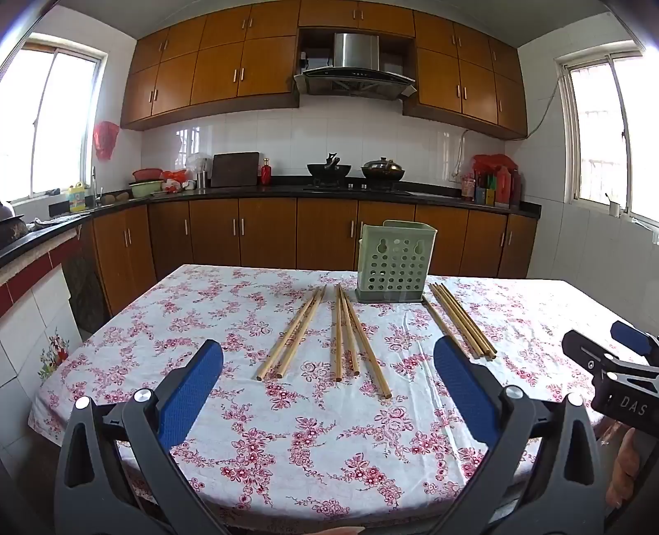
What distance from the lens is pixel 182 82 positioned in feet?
4.406

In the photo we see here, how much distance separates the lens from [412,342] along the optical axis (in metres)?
0.337

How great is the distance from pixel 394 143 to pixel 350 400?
6.875 feet

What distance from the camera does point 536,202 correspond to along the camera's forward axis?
5.019 feet

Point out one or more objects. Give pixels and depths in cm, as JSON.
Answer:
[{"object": "green holder", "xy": [393, 261], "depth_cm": 42.8}, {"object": "table", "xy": [214, 296], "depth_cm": 43.7}]

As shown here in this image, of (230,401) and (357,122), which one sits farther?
(357,122)

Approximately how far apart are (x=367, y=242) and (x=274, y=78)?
1673mm

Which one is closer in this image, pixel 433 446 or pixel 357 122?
pixel 433 446

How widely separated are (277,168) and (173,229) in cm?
96.2

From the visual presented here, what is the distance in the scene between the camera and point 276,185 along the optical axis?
186.9cm

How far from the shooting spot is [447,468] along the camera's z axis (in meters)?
0.151

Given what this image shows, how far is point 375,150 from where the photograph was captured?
1.913m

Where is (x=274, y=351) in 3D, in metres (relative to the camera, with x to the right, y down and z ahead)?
(-0.068, 0.105, 0.302)

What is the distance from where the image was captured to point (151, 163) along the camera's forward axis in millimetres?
1886

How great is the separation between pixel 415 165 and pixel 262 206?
132.4 centimetres

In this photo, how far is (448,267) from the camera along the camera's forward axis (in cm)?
166.7

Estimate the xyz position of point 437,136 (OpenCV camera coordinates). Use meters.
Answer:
(0.950, -1.146, 1.865)

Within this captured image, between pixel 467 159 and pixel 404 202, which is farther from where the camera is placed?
pixel 467 159
